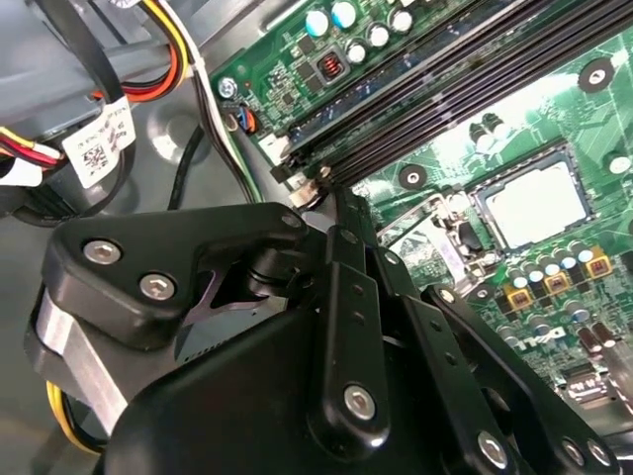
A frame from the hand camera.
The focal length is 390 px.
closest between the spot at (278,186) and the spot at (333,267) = the spot at (333,267)
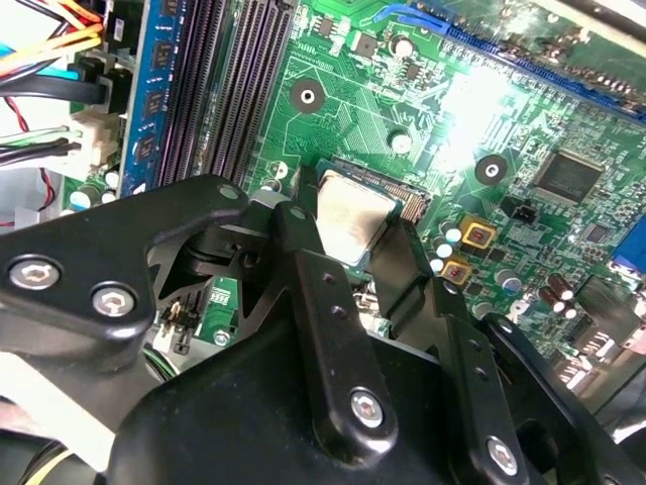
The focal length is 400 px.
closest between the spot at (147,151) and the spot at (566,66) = the spot at (566,66)
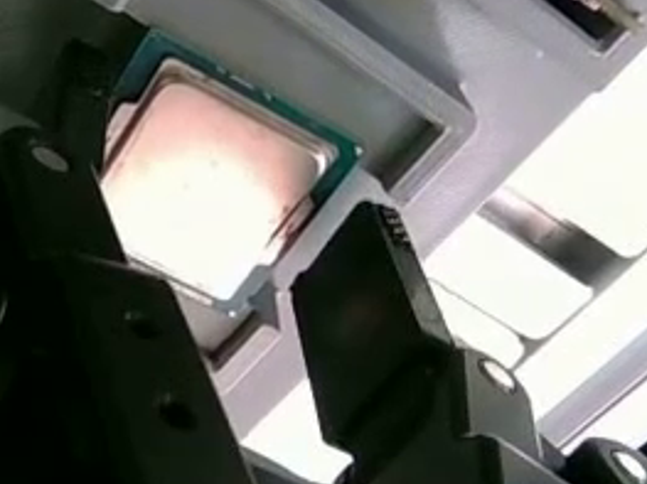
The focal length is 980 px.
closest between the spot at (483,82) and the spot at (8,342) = the spot at (8,342)
